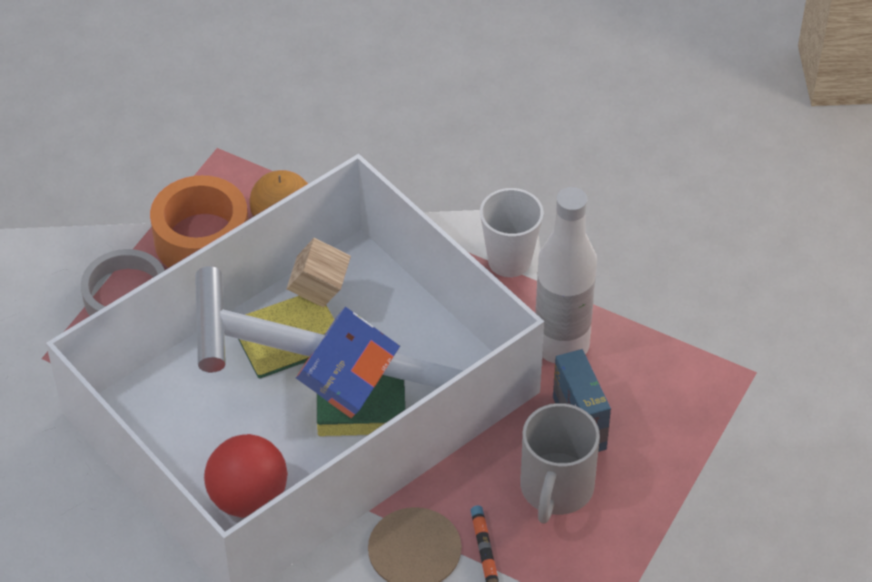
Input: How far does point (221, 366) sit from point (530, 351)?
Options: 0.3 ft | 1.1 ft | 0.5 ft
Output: 1.1 ft
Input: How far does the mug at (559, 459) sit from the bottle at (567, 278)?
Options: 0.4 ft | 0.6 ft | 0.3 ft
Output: 0.6 ft
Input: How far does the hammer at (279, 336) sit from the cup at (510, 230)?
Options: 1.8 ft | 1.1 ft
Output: 1.1 ft
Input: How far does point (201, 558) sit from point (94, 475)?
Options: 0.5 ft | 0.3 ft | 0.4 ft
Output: 0.5 ft
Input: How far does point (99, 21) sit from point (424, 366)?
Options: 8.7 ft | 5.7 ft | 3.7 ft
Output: 5.7 ft
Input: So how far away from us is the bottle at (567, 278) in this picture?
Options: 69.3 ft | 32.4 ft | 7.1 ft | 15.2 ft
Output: 7.1 ft
